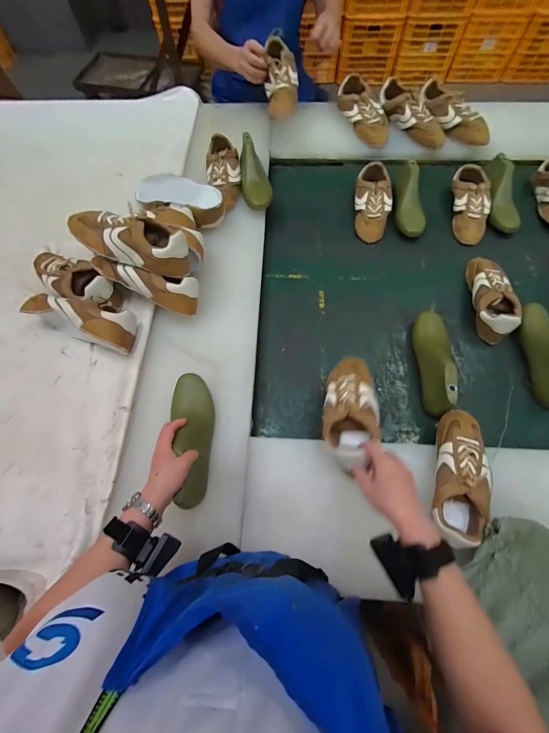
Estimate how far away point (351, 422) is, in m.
0.499
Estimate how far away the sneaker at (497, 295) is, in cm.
69.2
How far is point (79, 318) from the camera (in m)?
0.576
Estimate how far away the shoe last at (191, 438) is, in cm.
53.7
